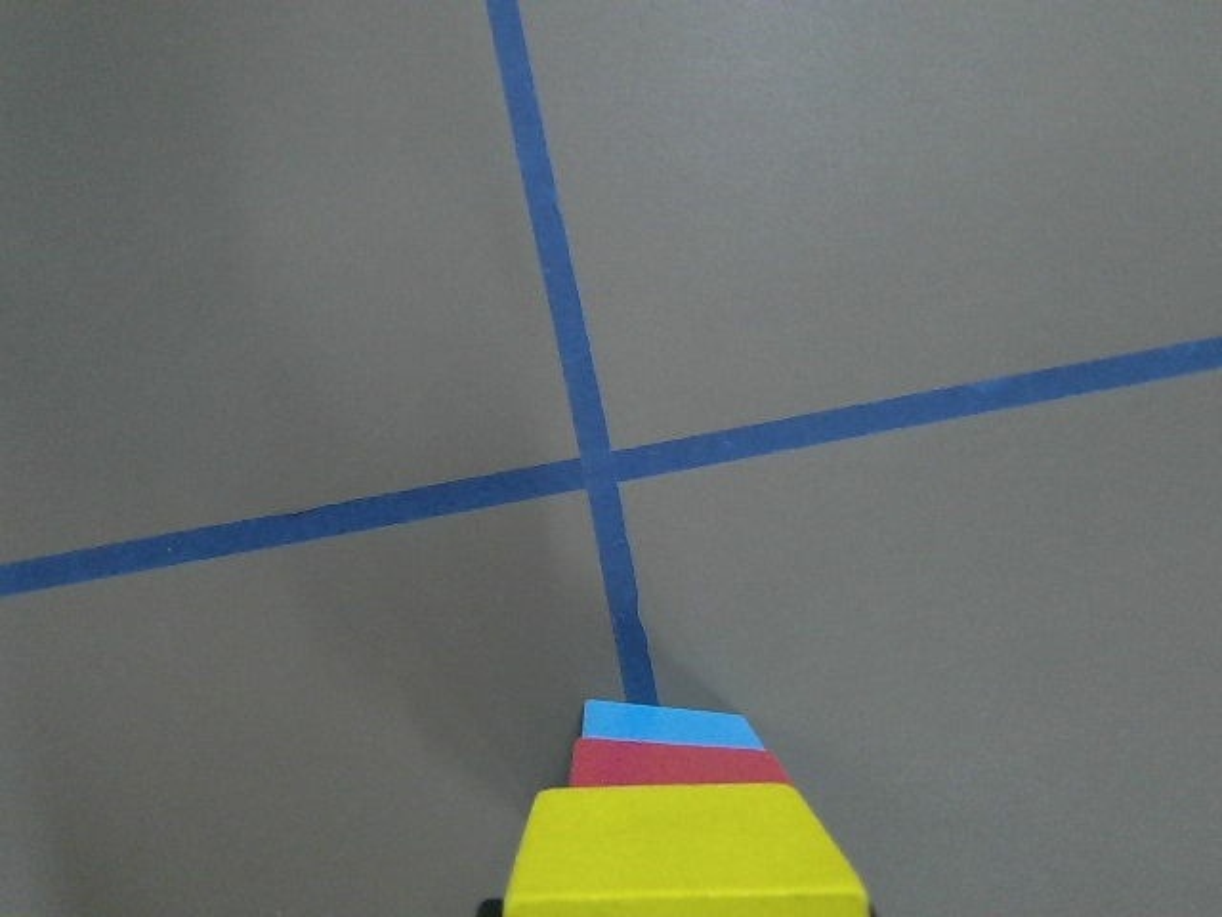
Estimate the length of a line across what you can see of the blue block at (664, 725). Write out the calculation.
Physical size ~ 4.8 cm
Edge pixels: (585, 718), (754, 735)
Size in the image = sqrt((754 - 585)**2 + (735 - 718)**2) = 170 px
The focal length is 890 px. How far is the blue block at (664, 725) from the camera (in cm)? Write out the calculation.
Depth = focal length * physical size / size in the image = 890 * 4.8 / 170 = 25.1 cm
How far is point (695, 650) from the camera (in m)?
0.277
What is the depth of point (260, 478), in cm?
27.8
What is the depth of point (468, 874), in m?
0.273
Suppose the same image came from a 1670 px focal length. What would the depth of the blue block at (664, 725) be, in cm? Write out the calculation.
Depth = focal length * physical size / size in the image = 1670 * 4.8 / 170 = 47.2 cm
